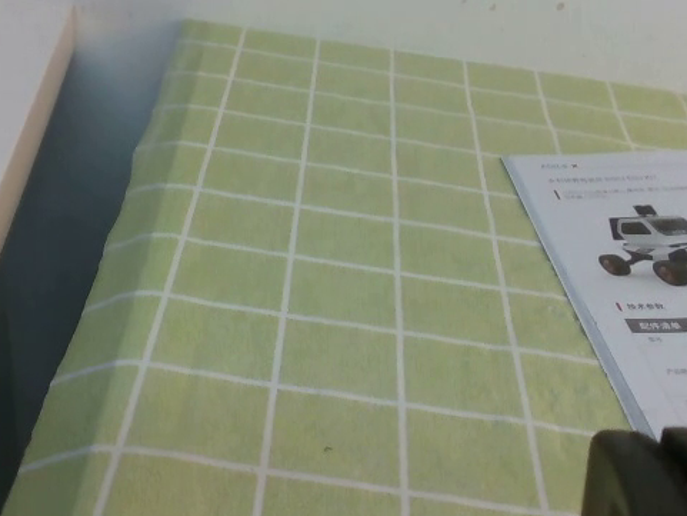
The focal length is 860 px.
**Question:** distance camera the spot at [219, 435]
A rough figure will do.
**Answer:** 31 cm

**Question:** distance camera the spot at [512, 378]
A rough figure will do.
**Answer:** 36 cm

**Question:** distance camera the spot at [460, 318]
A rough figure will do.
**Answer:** 39 cm

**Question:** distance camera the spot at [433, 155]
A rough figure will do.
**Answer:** 50 cm

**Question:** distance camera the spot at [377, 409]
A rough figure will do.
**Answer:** 34 cm

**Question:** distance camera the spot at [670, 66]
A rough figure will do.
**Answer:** 59 cm

